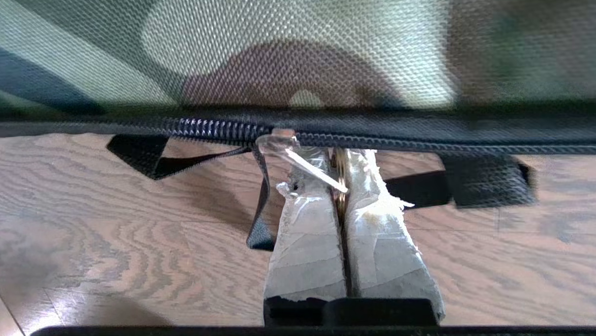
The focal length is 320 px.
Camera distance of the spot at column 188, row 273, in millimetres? Estimated at 377 millimetres.
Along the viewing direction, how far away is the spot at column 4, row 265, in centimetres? Depth: 51.5 centimetres.
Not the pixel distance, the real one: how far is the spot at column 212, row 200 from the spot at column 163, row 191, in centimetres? The distance is about 5.9 centimetres.
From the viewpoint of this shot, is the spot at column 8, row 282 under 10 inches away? nope
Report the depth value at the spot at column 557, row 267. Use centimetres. It's roughly 23.4 centimetres from the lens.
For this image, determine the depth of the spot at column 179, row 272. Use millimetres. Estimated at 381 millimetres.
